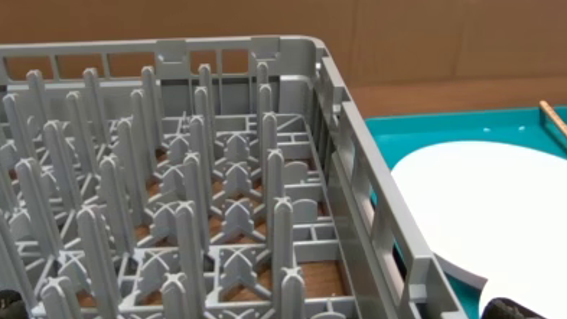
How far away from the viewer does pixel (306, 80) sit (cm)? Return JSON. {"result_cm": 48.0}
whats closer to the camera pixel (98, 104) or pixel (3, 194)
Return JSON. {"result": "pixel (3, 194)"}
How far into the scene is pixel (336, 280), counting from the camera (cm)? Return JSON. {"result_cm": 32.6}
Determine whether pixel (97, 158) is positioned at a distance of less than 77 cm from the camera. Return JSON. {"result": true}
What's the distance from my viewpoint to pixel (531, 250) (cm)? Return JSON. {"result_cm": 35.4}
